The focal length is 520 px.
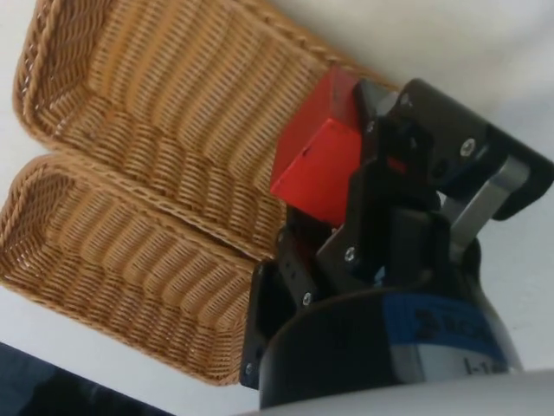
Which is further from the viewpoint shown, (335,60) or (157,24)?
(157,24)

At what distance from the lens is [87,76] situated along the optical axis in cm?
41.9

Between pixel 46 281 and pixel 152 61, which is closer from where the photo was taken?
pixel 152 61

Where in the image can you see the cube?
(316,159)

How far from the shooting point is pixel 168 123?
0.437 m

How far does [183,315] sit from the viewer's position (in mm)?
604

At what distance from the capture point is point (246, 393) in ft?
2.368

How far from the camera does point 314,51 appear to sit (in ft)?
1.098

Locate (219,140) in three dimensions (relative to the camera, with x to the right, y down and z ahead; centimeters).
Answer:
(-5.0, -6.4, 44.2)

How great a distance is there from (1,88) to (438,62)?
353 mm

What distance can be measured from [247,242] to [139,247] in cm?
15.3

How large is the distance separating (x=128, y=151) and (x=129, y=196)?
36mm

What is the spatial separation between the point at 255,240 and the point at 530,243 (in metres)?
0.254

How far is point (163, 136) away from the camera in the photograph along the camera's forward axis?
44.6 centimetres

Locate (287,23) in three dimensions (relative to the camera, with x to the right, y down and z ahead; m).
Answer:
(0.006, -0.119, 0.326)

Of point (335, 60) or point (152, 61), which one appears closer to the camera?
point (335, 60)

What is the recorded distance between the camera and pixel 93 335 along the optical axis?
67.5 cm

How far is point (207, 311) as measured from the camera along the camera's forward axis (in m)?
0.599
